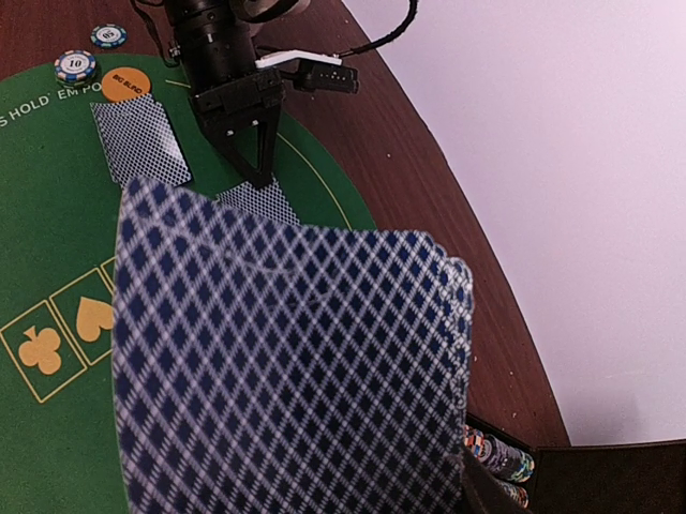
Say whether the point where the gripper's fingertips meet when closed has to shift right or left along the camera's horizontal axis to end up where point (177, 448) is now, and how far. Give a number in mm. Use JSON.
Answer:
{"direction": "left", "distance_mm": 25}

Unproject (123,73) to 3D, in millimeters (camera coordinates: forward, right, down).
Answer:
(270, -212, -171)

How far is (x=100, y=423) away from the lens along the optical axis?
7.02 inches

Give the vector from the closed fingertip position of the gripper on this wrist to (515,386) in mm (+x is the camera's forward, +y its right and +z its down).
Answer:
(352, 229, 128)

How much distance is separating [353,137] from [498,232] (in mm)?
269

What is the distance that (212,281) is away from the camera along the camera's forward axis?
5.1 centimetres

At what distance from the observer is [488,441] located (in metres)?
0.32

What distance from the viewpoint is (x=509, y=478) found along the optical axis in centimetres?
32.7

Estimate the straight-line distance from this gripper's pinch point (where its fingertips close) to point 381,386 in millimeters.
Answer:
43

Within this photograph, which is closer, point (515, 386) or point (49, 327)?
point (49, 327)

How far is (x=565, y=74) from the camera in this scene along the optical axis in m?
0.39

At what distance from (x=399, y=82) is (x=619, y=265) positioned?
1.474 feet

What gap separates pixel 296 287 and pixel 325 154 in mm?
347

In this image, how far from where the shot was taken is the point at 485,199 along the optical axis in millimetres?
530

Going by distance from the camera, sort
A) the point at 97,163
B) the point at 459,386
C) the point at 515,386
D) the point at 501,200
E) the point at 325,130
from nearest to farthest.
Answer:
the point at 459,386 < the point at 97,163 < the point at 325,130 < the point at 515,386 < the point at 501,200

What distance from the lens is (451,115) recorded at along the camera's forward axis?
0.53 meters

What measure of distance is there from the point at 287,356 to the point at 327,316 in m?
0.01

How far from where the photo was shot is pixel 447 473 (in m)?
0.06

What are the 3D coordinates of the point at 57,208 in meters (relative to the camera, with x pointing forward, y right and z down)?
(0.207, -0.214, -0.034)

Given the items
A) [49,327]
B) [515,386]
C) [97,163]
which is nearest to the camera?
[49,327]

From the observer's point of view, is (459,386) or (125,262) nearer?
(125,262)

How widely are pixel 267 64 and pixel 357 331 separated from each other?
247mm

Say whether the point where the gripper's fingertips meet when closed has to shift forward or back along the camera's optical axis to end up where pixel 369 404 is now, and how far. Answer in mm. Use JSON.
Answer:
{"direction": "back", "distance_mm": 31}

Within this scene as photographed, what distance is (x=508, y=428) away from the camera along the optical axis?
406mm

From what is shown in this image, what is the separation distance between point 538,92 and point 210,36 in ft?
1.41

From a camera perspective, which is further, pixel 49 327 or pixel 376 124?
pixel 376 124

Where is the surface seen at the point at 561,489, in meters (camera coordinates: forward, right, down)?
(0.317, 0.253, 0.281)
